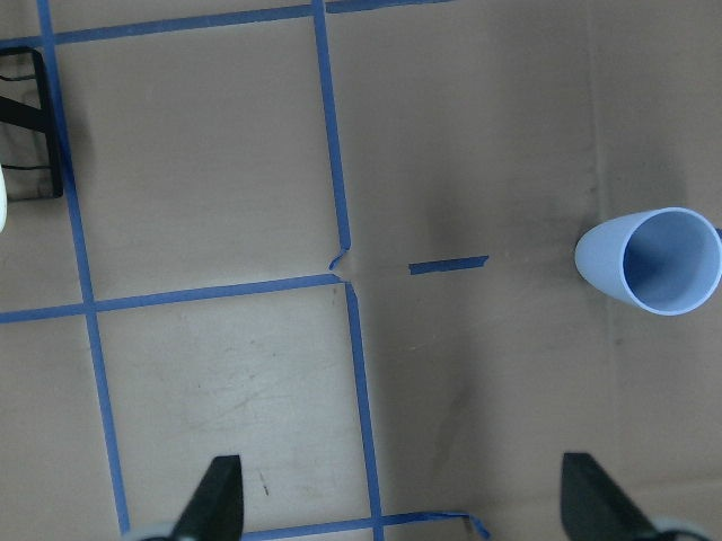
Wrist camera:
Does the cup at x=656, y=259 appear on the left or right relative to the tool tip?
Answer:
right
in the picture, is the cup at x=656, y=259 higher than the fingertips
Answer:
yes
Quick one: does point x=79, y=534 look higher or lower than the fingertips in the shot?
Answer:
lower
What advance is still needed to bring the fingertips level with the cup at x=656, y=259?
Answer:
approx. 0.295 meters
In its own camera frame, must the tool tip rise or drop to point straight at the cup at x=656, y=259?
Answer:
up
